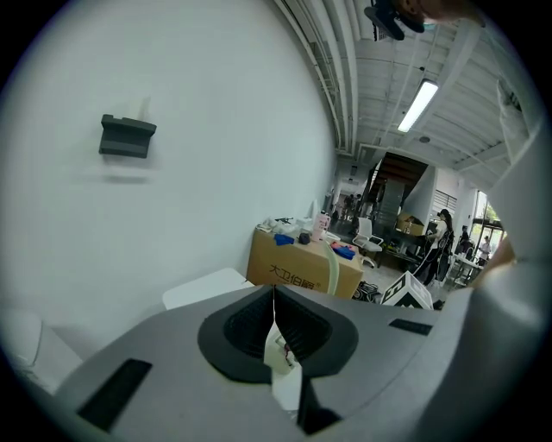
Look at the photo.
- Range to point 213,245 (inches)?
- 26.4 inches
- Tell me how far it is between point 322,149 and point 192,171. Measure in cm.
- 199.6 centimetres
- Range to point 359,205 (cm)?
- 349.0 centimetres
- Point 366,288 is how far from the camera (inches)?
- 47.9 inches
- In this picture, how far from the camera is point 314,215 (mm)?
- 2146 millimetres
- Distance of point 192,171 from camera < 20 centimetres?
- No
